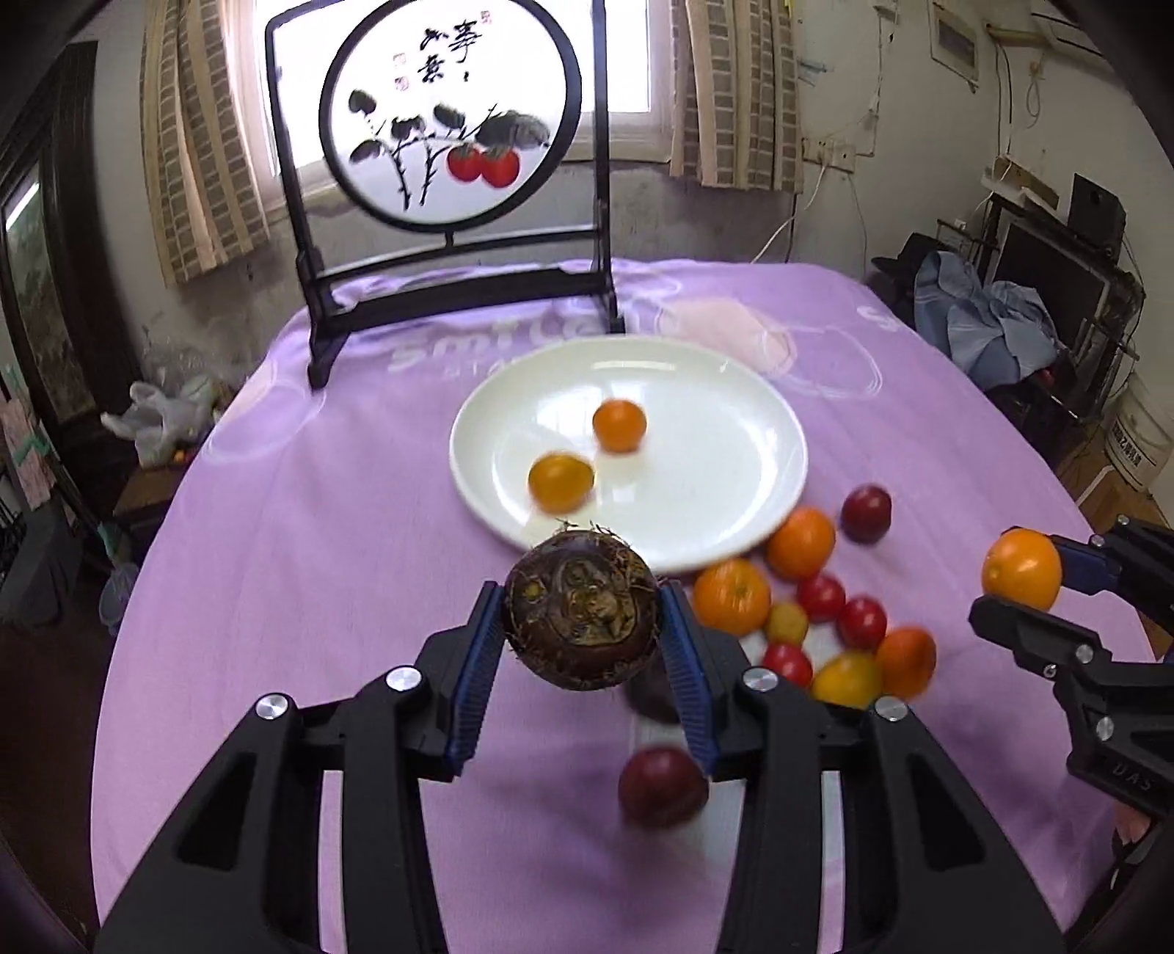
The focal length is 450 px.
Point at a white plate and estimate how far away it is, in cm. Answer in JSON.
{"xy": [715, 475], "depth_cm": 31.5}
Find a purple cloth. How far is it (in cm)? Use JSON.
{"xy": [320, 541], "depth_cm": 28.3}
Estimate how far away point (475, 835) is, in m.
0.161
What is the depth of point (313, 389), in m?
0.437
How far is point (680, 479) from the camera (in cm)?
31.3
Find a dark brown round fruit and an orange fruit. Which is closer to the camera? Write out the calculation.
Dark brown round fruit: pixel (580, 614), depth ~ 10.5 cm
Orange fruit: pixel (800, 544), depth ~ 23.7 cm
Depths: 10.5 < 23.7
Answer: dark brown round fruit
